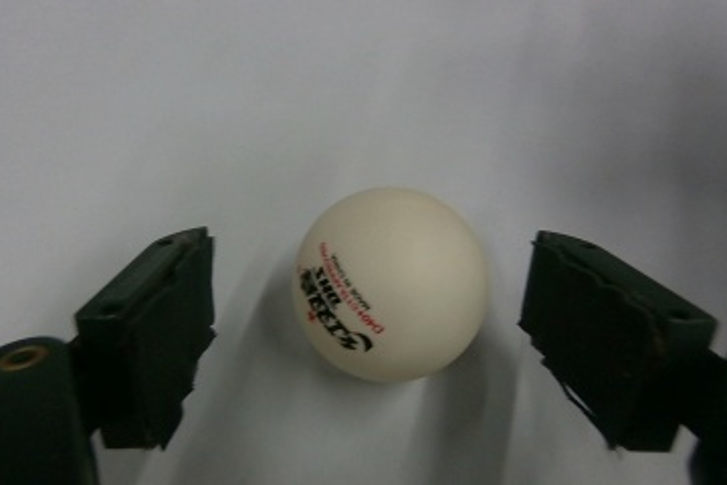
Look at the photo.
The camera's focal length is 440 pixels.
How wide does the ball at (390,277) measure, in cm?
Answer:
Around 3.6 cm, I'd say.
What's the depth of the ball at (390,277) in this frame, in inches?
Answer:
2.8 in, roughly.
